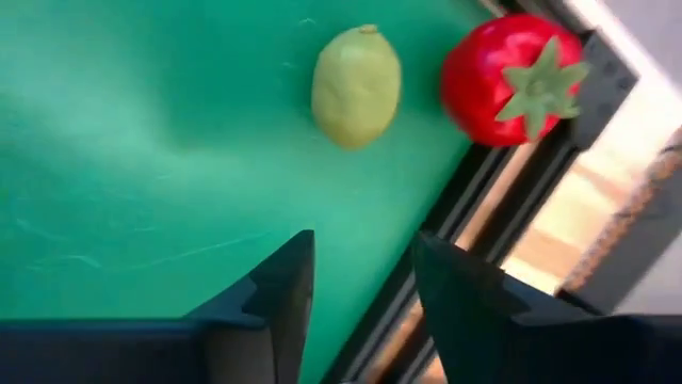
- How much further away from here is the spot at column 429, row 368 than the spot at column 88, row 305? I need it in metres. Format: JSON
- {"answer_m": 0.095}
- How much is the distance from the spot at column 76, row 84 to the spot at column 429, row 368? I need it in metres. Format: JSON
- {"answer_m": 0.332}
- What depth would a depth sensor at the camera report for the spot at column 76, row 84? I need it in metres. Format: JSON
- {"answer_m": 0.175}
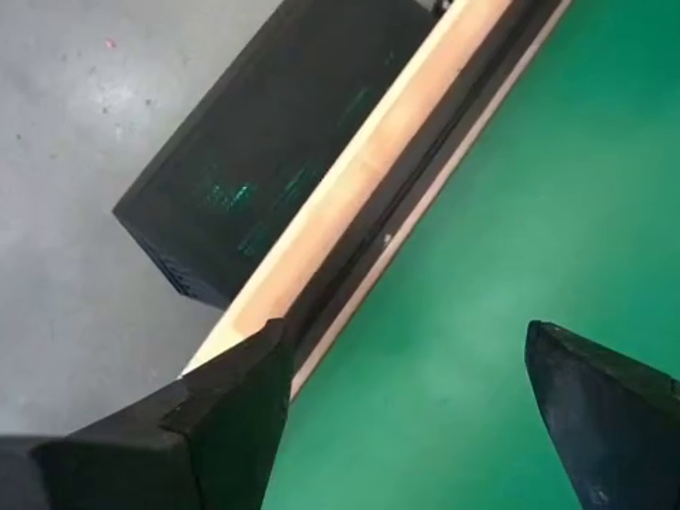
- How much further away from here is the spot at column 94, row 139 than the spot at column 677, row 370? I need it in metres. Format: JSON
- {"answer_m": 0.806}
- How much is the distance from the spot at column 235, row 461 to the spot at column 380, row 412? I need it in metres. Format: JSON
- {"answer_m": 0.162}
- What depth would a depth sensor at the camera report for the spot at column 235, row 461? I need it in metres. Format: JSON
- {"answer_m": 0.073}
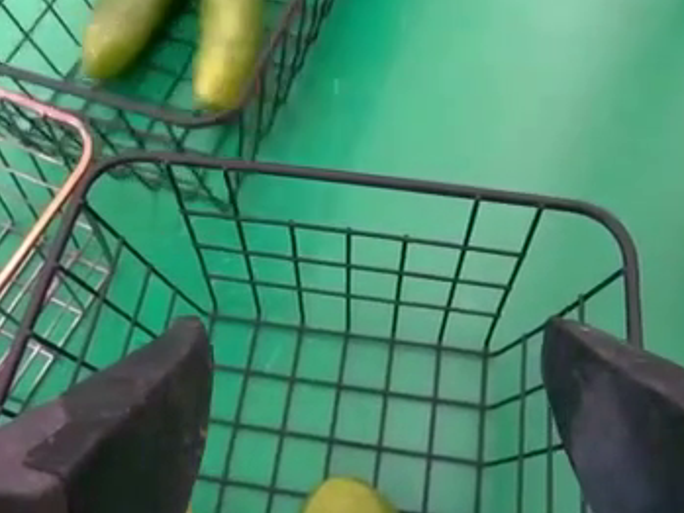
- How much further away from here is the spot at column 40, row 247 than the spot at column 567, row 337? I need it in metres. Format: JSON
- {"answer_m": 0.281}
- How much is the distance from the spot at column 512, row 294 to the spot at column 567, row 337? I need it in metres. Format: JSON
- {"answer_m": 0.271}
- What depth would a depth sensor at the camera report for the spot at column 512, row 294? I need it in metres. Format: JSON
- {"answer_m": 0.363}
